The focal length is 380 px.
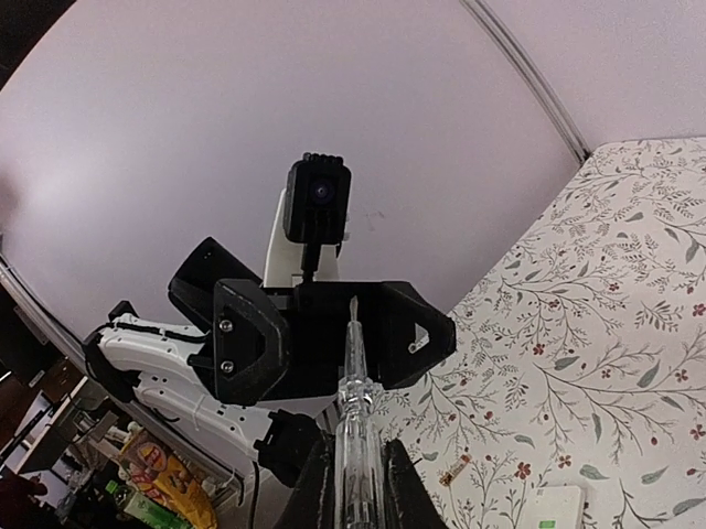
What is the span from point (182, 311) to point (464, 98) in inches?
24.16

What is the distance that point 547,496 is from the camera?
0.854ft

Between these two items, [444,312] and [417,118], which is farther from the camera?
[444,312]

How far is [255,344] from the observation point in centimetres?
18.0

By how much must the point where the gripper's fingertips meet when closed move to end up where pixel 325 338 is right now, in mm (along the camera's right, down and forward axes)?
(-18, -8, 123)

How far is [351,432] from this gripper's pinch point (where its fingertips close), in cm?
0.7

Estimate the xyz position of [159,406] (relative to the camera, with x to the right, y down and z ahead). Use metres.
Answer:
(-0.272, 0.200, 0.450)

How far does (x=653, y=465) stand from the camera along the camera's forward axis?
0.704ft

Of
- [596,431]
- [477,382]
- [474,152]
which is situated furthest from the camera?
[474,152]

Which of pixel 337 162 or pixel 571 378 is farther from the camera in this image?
pixel 571 378

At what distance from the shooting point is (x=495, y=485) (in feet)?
1.068

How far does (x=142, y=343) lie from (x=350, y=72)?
533 mm

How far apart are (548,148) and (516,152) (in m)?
0.090

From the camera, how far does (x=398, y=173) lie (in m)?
0.650

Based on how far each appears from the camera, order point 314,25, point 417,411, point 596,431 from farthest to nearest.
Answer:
point 314,25 > point 417,411 > point 596,431

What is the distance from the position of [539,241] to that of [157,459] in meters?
0.828

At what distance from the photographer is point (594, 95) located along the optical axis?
0.570 metres

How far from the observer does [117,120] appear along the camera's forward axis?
1.747 ft

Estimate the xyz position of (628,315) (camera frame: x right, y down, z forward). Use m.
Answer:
(0.313, 0.061, 0.350)

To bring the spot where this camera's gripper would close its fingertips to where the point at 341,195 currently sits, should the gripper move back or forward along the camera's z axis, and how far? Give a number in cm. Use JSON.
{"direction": "forward", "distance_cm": 13.1}

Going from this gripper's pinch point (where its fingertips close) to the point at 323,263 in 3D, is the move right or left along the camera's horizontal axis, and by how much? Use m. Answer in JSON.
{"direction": "left", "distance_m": 0.021}

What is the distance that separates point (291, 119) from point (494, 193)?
15.96 inches

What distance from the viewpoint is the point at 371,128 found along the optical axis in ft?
2.052

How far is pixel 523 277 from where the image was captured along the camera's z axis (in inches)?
22.18

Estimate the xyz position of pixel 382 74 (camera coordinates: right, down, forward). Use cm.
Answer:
(4.9, -33.4, 61.1)

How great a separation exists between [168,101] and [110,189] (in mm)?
180

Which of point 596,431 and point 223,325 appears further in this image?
point 596,431
